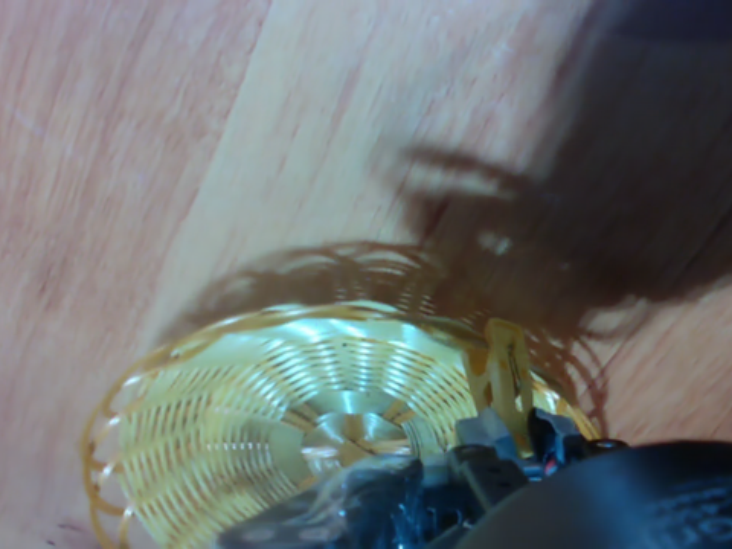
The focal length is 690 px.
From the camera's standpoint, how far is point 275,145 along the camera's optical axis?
25.0cm

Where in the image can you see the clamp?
(502, 380)

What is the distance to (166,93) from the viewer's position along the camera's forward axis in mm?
245

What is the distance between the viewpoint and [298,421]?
1.019 feet

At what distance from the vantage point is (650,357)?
27.8 cm

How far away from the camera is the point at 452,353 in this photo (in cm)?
27.4

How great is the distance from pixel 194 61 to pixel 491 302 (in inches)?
5.56

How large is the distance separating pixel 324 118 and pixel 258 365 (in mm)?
114

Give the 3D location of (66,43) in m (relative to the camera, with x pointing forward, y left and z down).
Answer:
(0.241, 0.102, -0.078)

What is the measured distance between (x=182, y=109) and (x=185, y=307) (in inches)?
3.46

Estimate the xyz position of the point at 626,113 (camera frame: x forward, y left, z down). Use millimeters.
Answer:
(226, -86, -53)

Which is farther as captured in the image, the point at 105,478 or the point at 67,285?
the point at 105,478

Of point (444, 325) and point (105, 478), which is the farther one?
point (105, 478)

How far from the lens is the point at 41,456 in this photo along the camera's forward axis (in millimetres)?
362

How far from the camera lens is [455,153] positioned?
0.24 meters

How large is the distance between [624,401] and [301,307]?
0.14 metres

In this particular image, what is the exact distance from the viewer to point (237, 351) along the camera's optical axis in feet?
0.98
